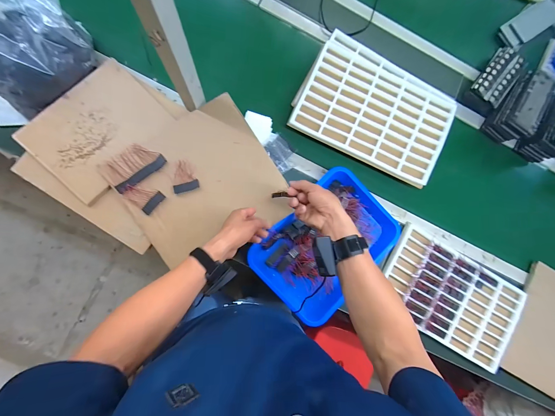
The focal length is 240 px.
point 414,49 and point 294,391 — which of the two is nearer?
point 294,391

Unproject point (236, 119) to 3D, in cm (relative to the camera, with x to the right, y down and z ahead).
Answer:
(-10.6, -22.5, 61.7)

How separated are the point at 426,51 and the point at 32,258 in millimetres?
1927

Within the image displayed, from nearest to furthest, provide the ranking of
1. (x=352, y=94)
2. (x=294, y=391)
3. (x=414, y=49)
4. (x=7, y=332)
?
(x=294, y=391), (x=352, y=94), (x=414, y=49), (x=7, y=332)

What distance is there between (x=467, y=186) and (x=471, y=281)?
49.7 cm

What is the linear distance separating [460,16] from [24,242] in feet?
6.814

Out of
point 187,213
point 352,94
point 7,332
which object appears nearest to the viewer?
point 187,213

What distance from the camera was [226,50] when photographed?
60.3 cm

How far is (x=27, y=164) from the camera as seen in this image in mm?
559

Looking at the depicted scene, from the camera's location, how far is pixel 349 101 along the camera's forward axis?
0.657 m

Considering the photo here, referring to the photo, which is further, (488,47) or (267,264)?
(488,47)

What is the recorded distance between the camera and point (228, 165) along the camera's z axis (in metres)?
0.613

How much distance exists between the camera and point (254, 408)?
0.199 m

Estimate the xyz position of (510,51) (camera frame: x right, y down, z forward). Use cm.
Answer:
(69.4, -46.7, 72.1)

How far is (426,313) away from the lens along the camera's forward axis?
681mm

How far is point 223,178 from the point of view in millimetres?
611

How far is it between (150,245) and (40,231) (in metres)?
1.140

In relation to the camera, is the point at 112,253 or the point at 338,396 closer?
the point at 338,396

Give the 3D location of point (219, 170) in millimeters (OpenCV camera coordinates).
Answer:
(-147, -93, 609)

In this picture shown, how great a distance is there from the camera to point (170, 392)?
0.198 m

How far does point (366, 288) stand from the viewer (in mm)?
399

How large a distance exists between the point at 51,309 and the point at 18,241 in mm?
389

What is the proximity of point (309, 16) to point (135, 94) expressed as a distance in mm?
560
